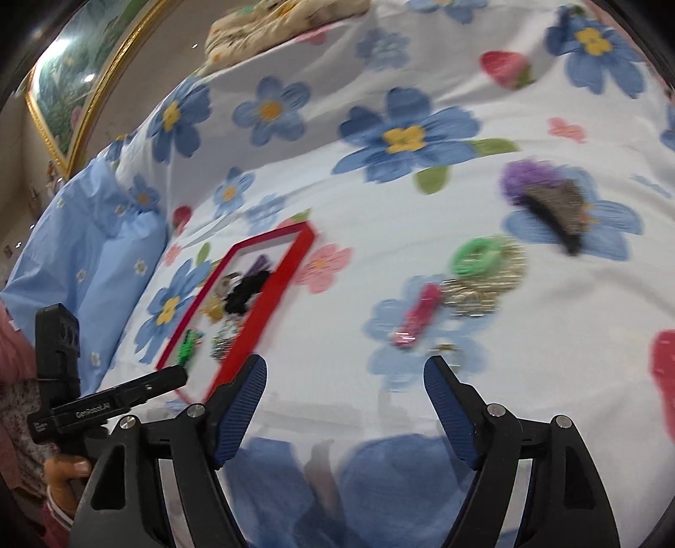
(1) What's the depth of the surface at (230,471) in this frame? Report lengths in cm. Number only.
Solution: 16.1
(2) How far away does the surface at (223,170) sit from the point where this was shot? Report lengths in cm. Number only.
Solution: 55.9
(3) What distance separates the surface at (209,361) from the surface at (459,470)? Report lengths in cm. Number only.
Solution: 32.0
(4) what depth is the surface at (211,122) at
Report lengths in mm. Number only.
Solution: 462
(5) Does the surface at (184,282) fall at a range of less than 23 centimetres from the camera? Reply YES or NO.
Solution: NO
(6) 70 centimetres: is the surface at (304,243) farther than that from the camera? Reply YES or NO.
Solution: NO
